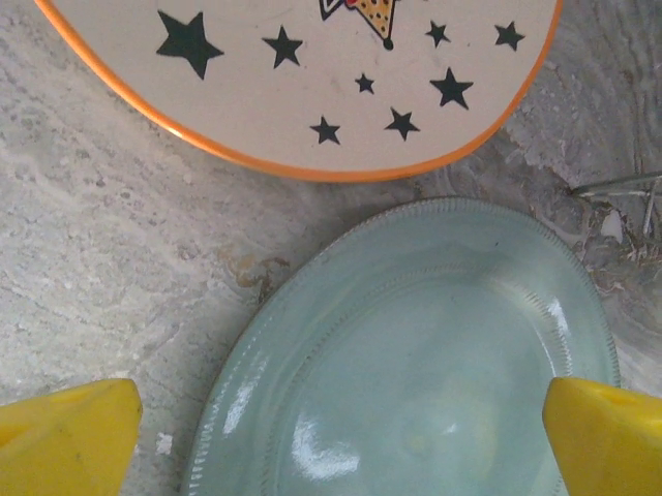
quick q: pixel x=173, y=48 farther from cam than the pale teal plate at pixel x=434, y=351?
no
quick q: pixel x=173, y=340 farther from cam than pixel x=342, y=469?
no
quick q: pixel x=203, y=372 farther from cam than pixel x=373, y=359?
no
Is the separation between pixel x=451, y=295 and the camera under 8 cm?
no
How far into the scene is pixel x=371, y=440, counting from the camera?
17.9 cm
